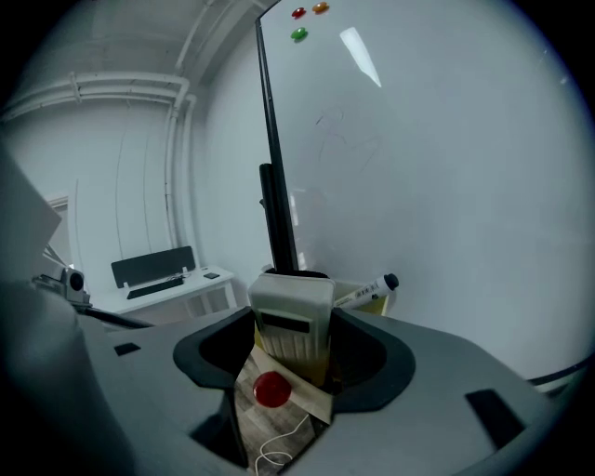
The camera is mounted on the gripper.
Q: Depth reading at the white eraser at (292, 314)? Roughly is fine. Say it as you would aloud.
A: seven centimetres
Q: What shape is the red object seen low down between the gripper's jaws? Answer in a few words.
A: Round, like a disc
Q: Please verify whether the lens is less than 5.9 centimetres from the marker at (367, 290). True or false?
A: false
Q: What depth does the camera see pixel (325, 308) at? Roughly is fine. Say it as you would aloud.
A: seven centimetres
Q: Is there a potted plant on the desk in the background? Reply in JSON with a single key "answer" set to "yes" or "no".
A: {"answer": "no"}
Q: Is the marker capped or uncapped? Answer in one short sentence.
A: The marker is capped.
